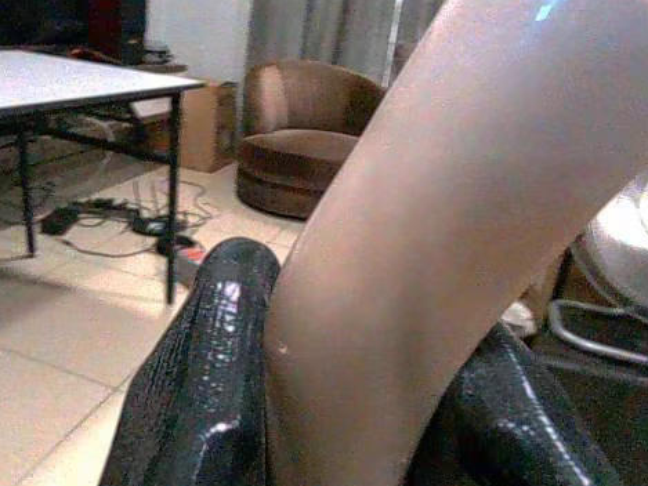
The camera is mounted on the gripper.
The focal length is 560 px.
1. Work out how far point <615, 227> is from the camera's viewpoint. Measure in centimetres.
105.1 cm.
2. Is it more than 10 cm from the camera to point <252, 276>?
No.
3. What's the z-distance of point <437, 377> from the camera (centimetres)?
6.3 cm.
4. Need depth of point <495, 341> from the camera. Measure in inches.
2.7 in.
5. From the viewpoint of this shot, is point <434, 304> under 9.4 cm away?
Yes.
